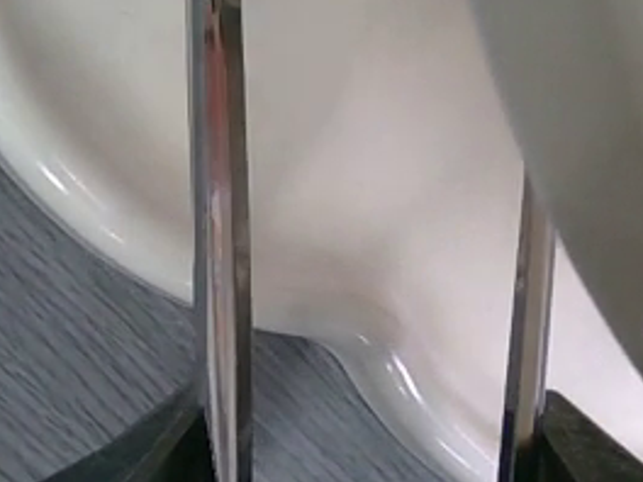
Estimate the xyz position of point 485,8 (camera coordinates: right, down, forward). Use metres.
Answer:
(0.012, -0.017, 0.070)

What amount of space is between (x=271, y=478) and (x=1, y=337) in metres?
0.059

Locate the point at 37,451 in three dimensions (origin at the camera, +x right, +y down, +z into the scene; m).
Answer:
(-0.052, 0.039, 0.176)

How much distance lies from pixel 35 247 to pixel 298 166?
0.050 meters

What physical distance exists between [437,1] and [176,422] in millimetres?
108

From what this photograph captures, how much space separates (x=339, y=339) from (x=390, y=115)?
1.80 inches

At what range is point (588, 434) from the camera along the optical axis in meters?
0.118

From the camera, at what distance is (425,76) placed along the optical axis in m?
0.193

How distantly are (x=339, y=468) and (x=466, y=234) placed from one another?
5.5 cm

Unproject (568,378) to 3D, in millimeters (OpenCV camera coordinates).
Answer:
(56, 31, 210)

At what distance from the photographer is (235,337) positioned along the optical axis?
0.176 metres

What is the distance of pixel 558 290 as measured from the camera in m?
0.208

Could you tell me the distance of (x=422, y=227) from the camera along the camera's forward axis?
19.4cm

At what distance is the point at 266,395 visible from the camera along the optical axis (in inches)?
7.50

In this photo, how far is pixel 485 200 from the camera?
20.0cm

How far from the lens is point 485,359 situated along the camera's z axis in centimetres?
20.1

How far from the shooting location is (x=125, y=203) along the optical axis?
164 millimetres
